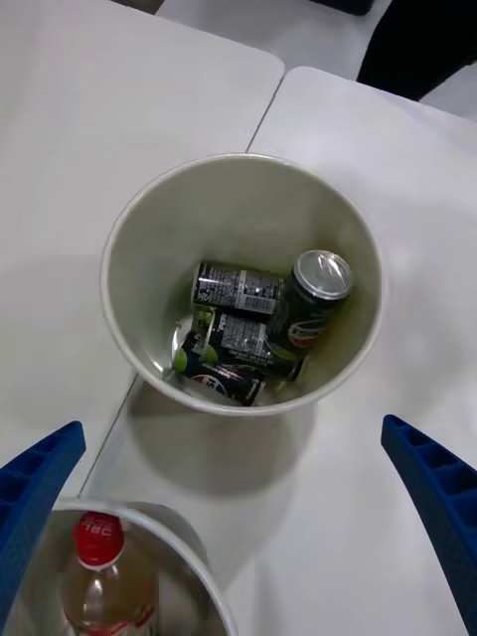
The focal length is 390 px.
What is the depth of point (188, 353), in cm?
39.1
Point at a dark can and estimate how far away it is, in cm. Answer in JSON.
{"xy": [224, 339], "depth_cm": 38.2}
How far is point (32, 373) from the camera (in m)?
0.465
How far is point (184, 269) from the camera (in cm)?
41.9
